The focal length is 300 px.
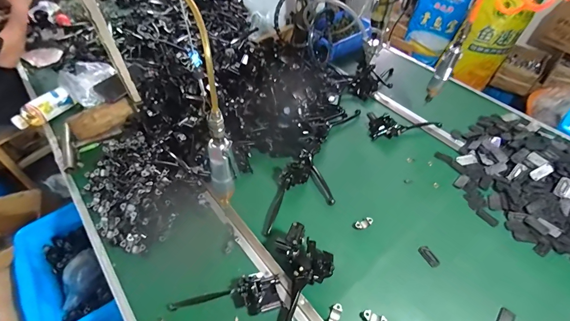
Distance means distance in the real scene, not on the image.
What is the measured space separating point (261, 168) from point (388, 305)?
45.7 cm

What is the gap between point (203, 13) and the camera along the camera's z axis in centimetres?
141.0

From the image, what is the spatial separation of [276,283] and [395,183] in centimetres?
42.6

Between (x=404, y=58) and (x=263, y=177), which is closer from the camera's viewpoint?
(x=263, y=177)

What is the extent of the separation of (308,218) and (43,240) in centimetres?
84.7

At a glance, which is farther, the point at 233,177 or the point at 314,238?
the point at 314,238

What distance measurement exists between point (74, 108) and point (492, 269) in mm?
1332

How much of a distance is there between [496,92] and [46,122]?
8.618ft

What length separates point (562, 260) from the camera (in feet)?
2.223

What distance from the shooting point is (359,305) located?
62.0 centimetres

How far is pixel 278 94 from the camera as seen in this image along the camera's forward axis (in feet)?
3.399

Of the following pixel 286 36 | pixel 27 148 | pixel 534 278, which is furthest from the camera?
pixel 27 148

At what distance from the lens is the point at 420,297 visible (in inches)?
24.84

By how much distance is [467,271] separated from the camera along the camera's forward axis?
64.9 centimetres

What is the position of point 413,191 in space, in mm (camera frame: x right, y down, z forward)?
(341, 82, 809)

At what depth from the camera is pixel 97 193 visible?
81.8 cm

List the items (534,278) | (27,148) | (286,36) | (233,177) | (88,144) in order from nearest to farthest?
(233,177) < (534,278) < (88,144) < (286,36) < (27,148)

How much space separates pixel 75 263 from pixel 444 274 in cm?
102.5

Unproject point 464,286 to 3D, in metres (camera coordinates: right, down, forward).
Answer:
(0.373, 0.261, 0.633)

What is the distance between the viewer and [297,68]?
3.607 ft

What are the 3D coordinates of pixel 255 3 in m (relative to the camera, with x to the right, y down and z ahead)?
(-0.147, -0.792, 1.535)

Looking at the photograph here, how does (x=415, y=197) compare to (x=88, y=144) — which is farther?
(x=88, y=144)

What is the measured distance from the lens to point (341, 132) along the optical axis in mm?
982
